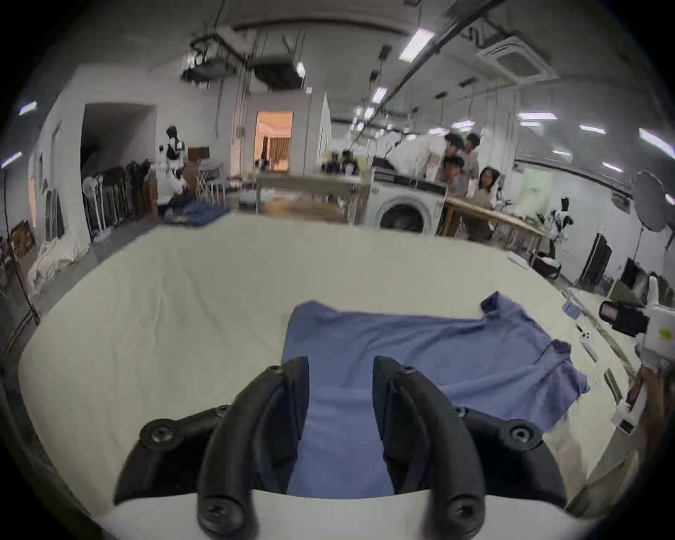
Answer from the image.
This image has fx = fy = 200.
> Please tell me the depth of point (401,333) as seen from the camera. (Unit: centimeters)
32.8
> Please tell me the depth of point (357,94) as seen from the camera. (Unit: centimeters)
576.0
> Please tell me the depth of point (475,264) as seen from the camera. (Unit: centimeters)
71.3
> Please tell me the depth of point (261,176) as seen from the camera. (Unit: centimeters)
126.3
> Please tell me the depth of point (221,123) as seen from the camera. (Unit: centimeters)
393.9
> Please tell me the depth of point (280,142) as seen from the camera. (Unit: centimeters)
514.5
